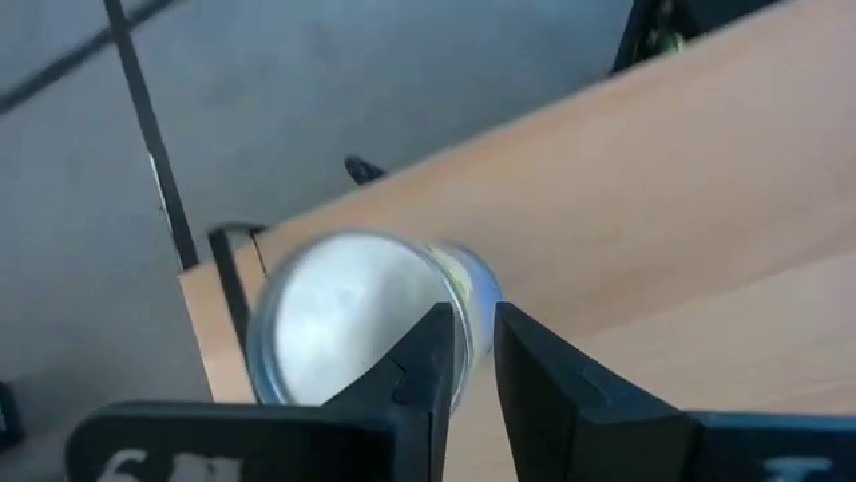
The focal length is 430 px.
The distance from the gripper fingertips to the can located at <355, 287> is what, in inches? 1.5 in
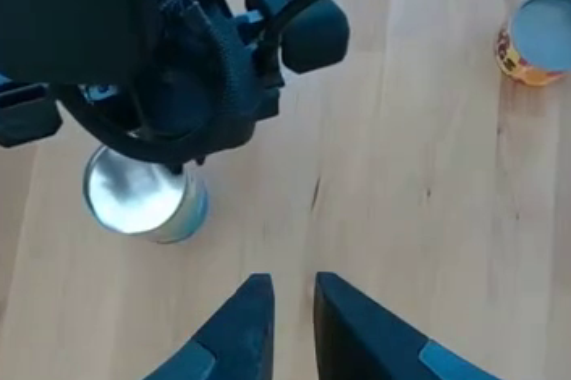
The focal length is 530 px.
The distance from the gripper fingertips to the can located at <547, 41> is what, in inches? 15.4 in
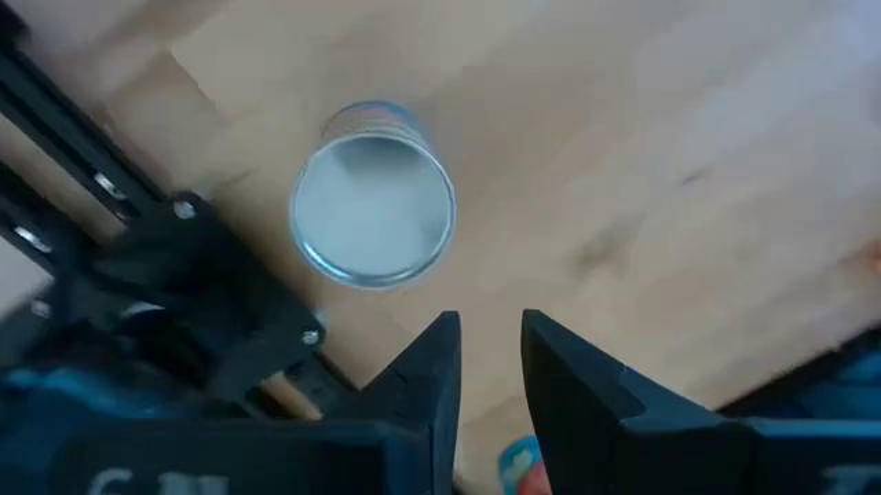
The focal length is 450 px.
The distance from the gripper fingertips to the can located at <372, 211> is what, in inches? 3.6 in
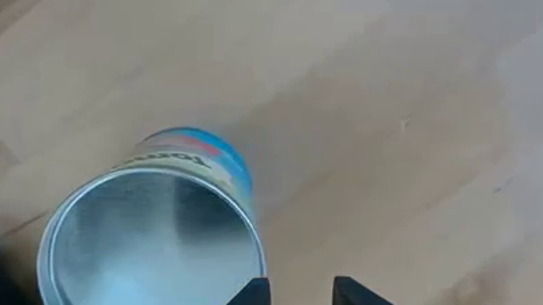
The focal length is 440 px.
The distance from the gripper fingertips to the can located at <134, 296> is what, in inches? 2.4 in
